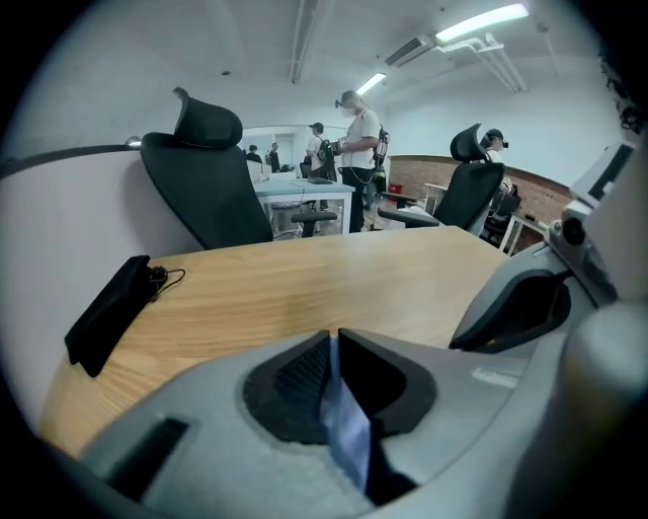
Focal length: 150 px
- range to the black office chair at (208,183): 34.2 cm
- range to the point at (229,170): 45.3 cm
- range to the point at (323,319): 12.9 cm
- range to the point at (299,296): 15.2 cm
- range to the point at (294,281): 17.2 cm
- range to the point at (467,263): 20.9 cm
